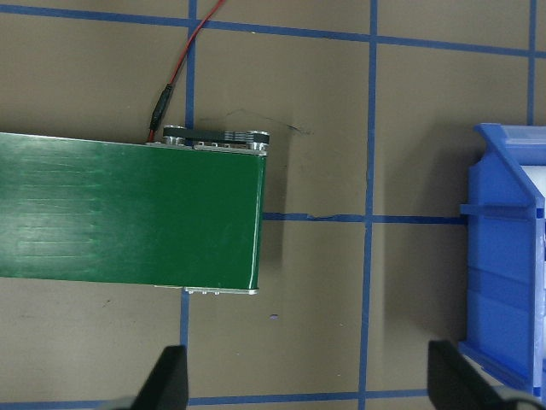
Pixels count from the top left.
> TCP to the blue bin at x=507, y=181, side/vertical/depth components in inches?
Right: 10.1 inches; up: 2.3 inches; forward: 11.9 inches.
